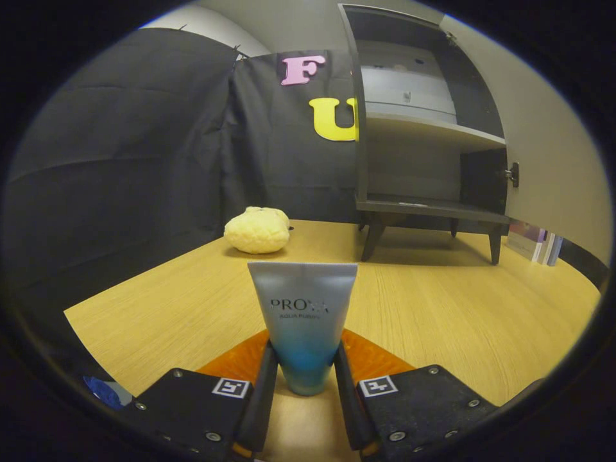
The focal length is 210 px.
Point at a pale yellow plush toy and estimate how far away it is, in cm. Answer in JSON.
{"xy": [257, 230], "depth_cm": 39.3}
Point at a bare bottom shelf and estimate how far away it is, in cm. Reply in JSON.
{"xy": [432, 206], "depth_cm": 34.1}
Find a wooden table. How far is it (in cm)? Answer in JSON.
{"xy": [451, 321], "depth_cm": 18.8}
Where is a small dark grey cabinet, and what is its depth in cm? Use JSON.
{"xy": [425, 160], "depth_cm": 51.1}
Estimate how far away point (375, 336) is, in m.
0.182
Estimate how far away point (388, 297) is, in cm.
26.0
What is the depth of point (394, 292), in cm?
27.1
